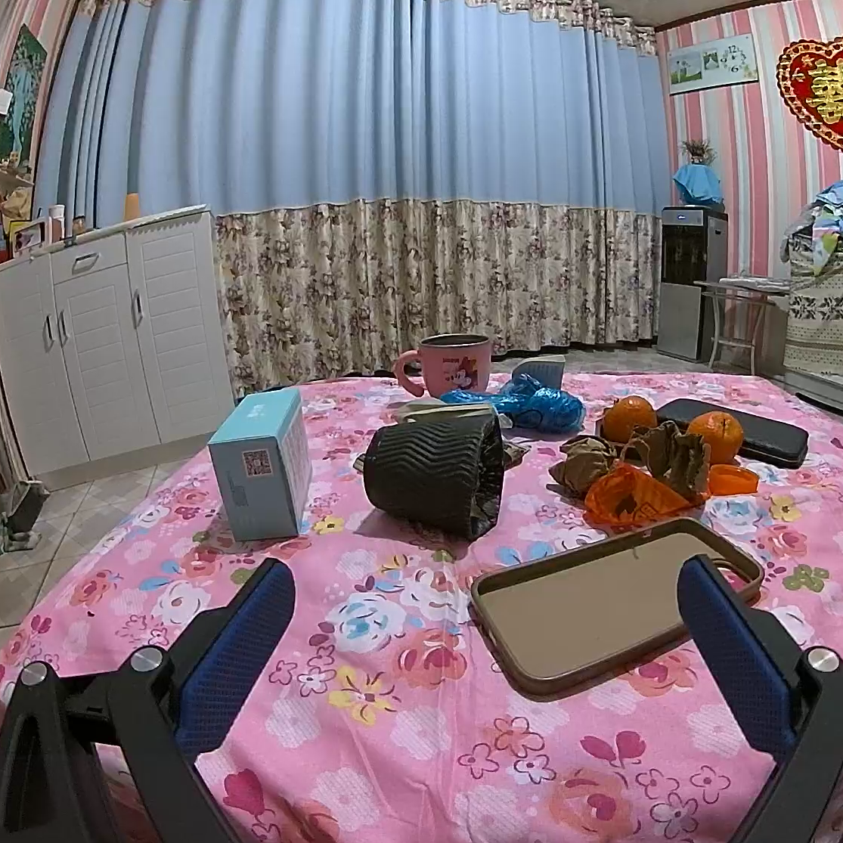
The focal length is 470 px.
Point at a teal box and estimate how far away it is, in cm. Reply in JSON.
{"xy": [264, 465], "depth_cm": 25.5}
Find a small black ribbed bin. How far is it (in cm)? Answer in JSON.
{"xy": [435, 474], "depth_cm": 25.9}
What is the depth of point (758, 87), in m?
1.994
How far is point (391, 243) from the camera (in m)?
2.244
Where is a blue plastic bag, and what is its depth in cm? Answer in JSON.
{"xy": [533, 404], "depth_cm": 42.1}
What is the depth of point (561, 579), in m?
0.229
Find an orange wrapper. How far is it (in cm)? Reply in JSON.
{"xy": [627, 497], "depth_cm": 27.6}
